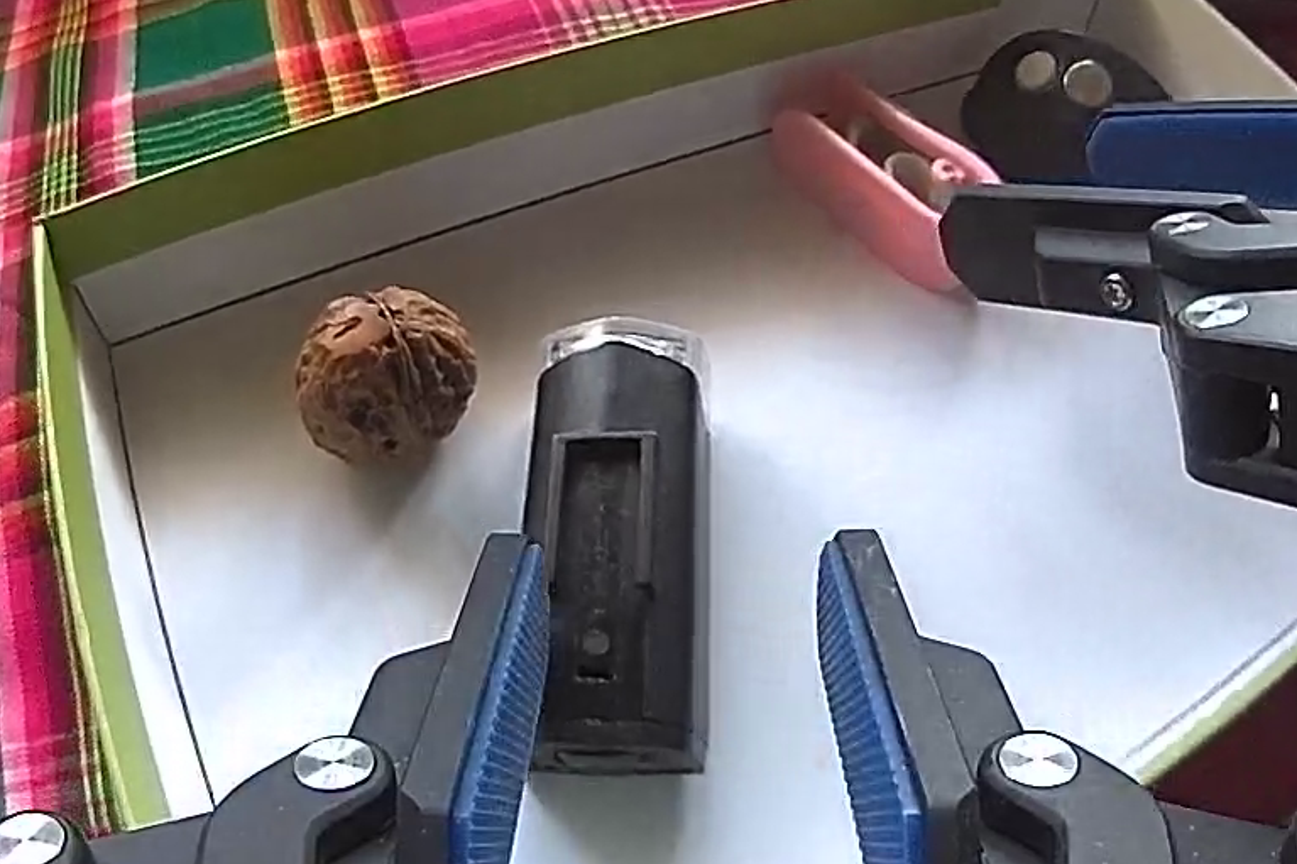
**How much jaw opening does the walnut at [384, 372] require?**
0.027 m

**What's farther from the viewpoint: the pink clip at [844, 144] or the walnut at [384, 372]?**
the pink clip

